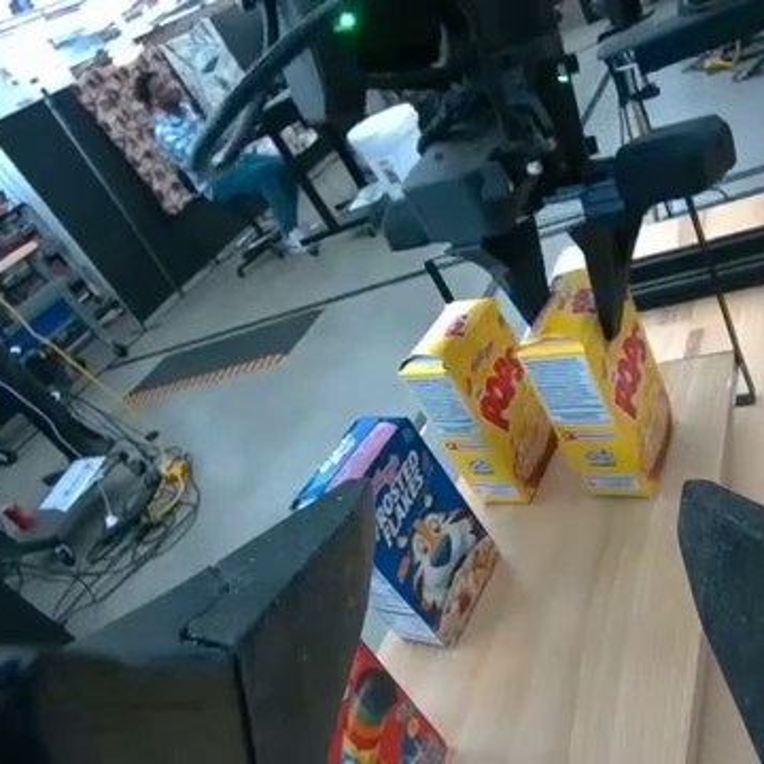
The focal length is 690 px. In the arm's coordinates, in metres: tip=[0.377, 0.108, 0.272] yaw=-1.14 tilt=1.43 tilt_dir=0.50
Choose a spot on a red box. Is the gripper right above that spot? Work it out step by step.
Red box: at (378, 720)
Going straight down, the gripper lands: below the image
Gap right in the image ≈ -0.137 m
Gap up in the image ≈ 0.110 m
Image right, in the arm's axes = (cos(yaw), sin(yaw)) = (cos(-1.14), sin(-1.14)) = (0.418, -0.909)
Image up, in the arm's axes = (-sin(yaw), cos(yaw)) = (0.909, 0.418)
Move = gap right × image right + gap up × image up = -0.137 × (0.418, -0.909) + 0.110 × (0.909, 0.418) = (0.043, 0.171) m
Goal = tip + move = (0.377, 0.108) + (0.043, 0.171) = (0.420, 0.279) m
Distance to move = √(0.043² + 0.171²) = 0.176 m
Lined up (within 0.02 m)? 0.176 ≥ 0.02, so no
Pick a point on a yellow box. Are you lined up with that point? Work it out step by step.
Yellow box: at (463, 372)
Going straight down, the gripper lands: below the image
Gap right in the image ≈ -0.066 m
Gap up in the image ≈ 0.283 m
Image right, in the arm's axes = (cos(yaw), sin(yaw)) = (cos(-1.14), sin(-1.14)) = (0.418, -0.909)
Image up, in the arm's axes = (-sin(yaw), cos(yaw)) = (0.909, 0.418)
Move = gap right × image right + gap up × image up = -0.066 × (0.418, -0.909) + 0.283 × (0.909, 0.418) = (0.230, 0.178) m
Goal = tip + move = (0.377, 0.108) + (0.230, 0.178) = (0.607, 0.286) m
Distance to move = √(0.230² + 0.178²) = 0.291 m
Lined up (within 0.02 m)? 0.291 ≥ 0.02, so no
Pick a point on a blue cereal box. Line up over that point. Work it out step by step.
Blue cereal box: at (433, 544)
Going straight down, the gripper lands: below the image
Gap right in the image ≈ -0.113 m
Gap up in the image ≈ 0.213 m
Image right, in the arm's axes = (cos(yaw), sin(yaw)) = (cos(-1.14), sin(-1.14)) = (0.418, -0.909)
Image up, in the arm's axes = (-sin(yaw), cos(yaw)) = (0.909, 0.418)
Move = gap right × image right + gap up × image up = -0.113 × (0.418, -0.909) + 0.213 × (0.909, 0.418) = (0.146, 0.192) m
Goal = tip + move = (0.377, 0.108) + (0.146, 0.192) = (0.523, 0.300) m
Distance to move = √(0.146² + 0.192²) = 0.241 m
Lined up before the move (within 0.02 m)? 0.241 ≥ 0.02, so no
